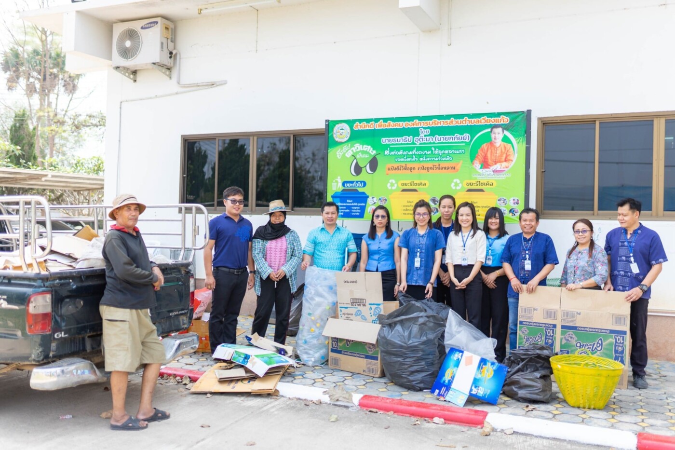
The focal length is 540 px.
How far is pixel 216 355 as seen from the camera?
5.25 m

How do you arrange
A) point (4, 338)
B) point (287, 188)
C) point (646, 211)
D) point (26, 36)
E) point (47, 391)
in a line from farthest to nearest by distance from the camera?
point (26, 36) > point (287, 188) > point (646, 211) > point (47, 391) > point (4, 338)

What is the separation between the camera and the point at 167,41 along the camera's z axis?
28.9ft

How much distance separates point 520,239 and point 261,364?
2980 millimetres

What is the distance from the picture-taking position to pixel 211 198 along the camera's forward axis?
8820mm

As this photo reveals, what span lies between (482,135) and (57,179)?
460 inches

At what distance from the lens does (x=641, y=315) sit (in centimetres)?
525

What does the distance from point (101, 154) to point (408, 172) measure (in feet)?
105

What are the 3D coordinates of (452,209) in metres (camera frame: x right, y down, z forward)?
(1.34, -0.18, 6.31)

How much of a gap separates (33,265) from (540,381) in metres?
4.19

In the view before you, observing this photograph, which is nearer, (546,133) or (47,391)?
(47,391)

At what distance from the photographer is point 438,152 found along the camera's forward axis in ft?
22.8

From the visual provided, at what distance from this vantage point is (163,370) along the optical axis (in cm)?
564

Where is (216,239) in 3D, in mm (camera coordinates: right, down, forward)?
(-1318, 163, 5914)

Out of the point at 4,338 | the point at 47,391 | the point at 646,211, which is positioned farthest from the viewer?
the point at 646,211

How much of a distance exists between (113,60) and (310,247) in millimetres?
5305

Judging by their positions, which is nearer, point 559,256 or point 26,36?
point 559,256

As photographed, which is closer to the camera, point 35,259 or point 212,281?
point 35,259

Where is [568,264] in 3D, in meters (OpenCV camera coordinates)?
(2.37, 0.41, 5.56)

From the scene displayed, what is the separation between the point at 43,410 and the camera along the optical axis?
4.52 metres

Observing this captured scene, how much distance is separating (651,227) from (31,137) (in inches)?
1101

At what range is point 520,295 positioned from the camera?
5508mm

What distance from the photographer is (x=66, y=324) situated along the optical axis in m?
3.98
